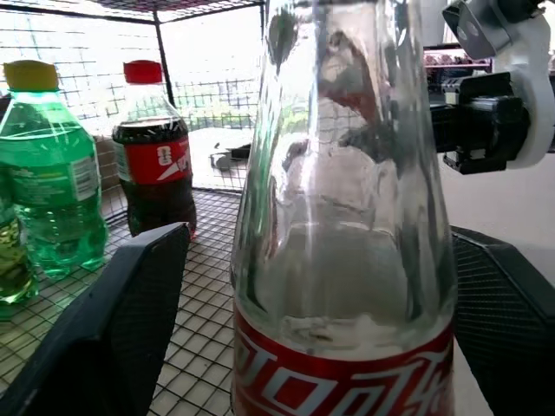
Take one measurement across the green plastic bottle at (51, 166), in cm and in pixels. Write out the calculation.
Actual size ≈ 15.0 cm
Opposite edges: (19, 61), (81, 264)
Size in pixels = √((81 - 19)² + (264 - 61)²) = 212 px
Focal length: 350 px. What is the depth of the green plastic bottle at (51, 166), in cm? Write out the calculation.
Depth = focal length · actual size / size in pixels = 350 · 15.0 / 212 = 24.8 cm
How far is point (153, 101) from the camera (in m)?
0.271
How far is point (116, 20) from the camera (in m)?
0.376
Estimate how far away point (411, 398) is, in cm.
6.5
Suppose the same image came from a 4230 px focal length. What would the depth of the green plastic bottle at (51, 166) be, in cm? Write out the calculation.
Depth = focal length · actual size / size in pixels = 4230 · 15.0 / 212 = 299.3 cm
